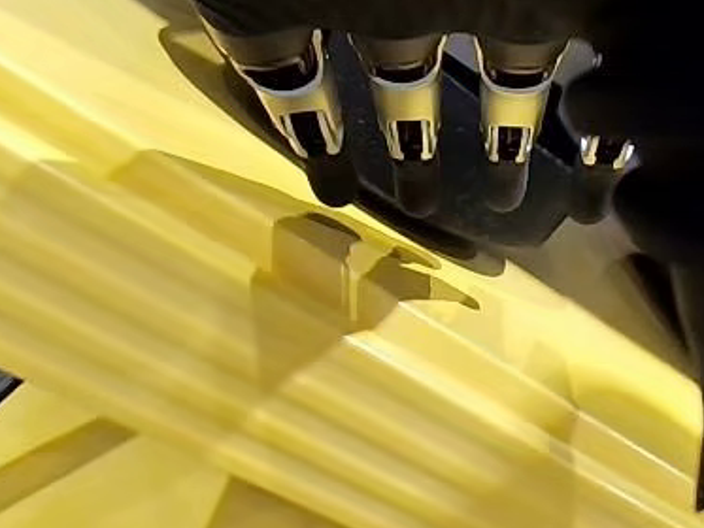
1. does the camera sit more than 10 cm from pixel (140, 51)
yep
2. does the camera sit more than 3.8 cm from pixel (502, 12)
yep
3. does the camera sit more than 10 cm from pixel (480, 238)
yep
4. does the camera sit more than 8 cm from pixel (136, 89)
yep
